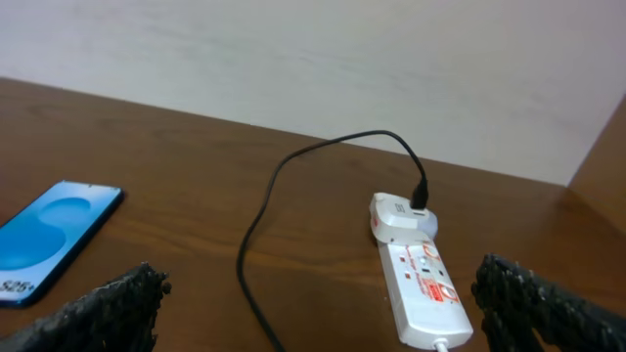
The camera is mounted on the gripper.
The 3D distance between the spot at (579, 95) and the spot at (549, 39) comes to 12.6 cm.
Depth-wise, of the spot at (442, 241) and the spot at (43, 78), the nearer is the spot at (442, 241).
The distance from the camera to the spot at (105, 301) comes out to 7.4 cm.
From the viewpoint of this photo, the spot at (579, 95) is 56.2 cm away.
Measured in 3D, the distance from the spot at (233, 258) to the spot at (105, 301) is 25.5 cm.
Taking depth into account, the spot at (43, 78) and the spot at (442, 241) are 73.6 cm apart.
Looking through the camera, the spot at (233, 258) is about 32.2 cm away.
In camera coordinates, the spot at (604, 55) has a depth of 53.0 cm.
